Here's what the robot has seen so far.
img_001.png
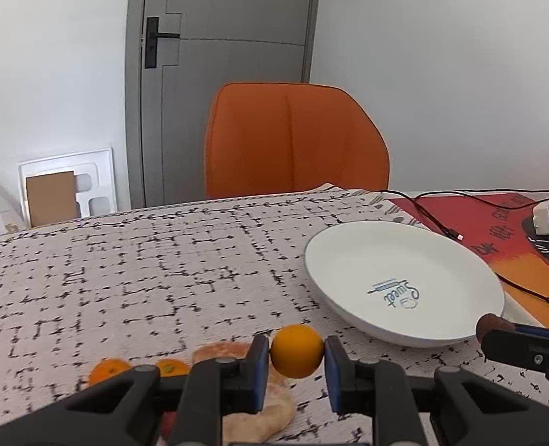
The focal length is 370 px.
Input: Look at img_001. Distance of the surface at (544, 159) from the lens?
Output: 729 millimetres
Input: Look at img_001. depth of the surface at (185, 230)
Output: 452 millimetres
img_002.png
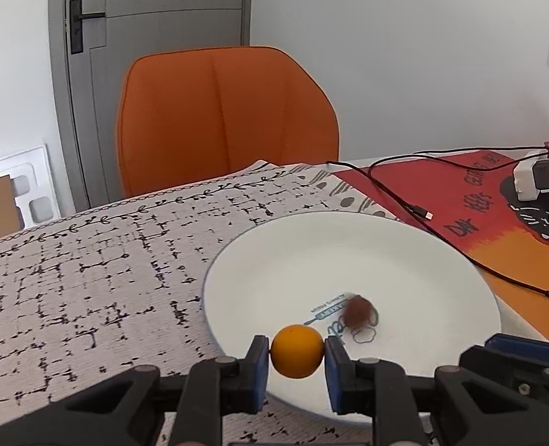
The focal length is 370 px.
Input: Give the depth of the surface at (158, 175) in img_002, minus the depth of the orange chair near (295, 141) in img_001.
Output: -264 millimetres
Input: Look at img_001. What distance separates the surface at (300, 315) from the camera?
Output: 325 millimetres
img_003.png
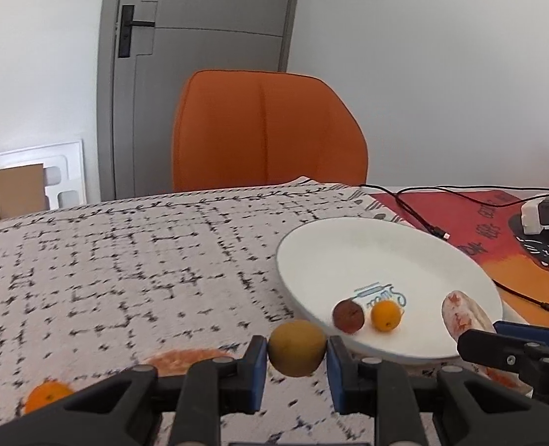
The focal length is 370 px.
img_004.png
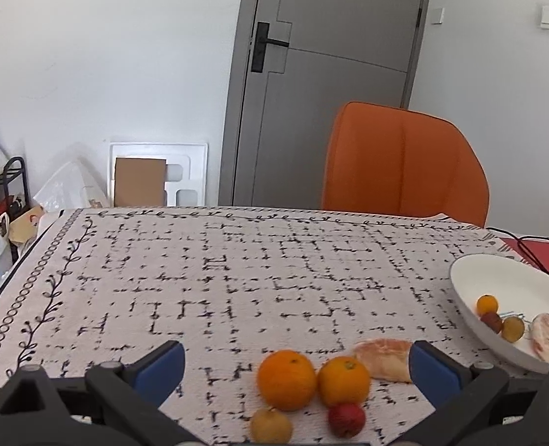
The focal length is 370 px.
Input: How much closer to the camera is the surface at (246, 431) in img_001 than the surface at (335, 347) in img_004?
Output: 91 millimetres
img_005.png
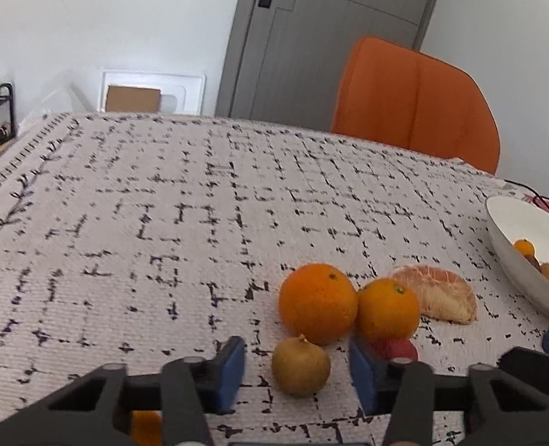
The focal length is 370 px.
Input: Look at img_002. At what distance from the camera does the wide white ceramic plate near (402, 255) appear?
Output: 300 millimetres
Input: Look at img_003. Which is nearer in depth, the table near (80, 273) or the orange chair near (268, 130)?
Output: the table
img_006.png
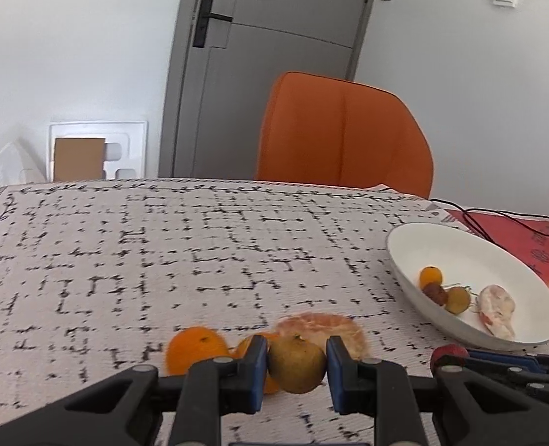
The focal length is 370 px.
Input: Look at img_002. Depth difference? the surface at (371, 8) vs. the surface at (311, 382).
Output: 727 millimetres
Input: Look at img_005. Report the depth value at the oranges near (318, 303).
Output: 171 millimetres
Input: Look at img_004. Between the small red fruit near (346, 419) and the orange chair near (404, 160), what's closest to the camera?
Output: the small red fruit
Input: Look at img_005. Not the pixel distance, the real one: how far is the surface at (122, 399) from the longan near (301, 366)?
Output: 88 millimetres
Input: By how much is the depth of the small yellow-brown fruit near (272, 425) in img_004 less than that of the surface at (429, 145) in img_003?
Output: 836 millimetres
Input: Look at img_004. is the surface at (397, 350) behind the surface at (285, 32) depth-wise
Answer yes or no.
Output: no
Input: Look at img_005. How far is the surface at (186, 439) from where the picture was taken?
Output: 61 millimetres
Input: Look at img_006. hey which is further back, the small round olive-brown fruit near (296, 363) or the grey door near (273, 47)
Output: the grey door
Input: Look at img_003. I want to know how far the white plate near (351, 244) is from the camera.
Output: 374 millimetres
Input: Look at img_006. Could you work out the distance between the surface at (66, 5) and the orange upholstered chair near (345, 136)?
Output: 1337 millimetres
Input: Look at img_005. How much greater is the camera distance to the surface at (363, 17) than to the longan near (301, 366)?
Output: 1322 millimetres
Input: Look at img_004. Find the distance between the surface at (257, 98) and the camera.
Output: 1622 millimetres
